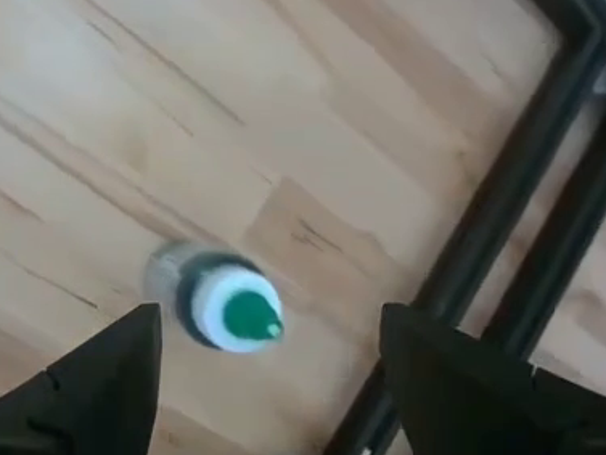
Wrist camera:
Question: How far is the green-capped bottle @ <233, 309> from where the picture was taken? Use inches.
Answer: 7.5 inches

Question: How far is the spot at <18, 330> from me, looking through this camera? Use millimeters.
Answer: 226 millimeters

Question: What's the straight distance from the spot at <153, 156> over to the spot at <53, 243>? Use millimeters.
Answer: 64 millimeters

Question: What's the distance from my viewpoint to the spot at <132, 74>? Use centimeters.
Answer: 24.4 centimeters

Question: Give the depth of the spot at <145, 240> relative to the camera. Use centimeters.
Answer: 25.0 centimeters

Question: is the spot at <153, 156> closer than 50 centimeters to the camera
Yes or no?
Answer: yes

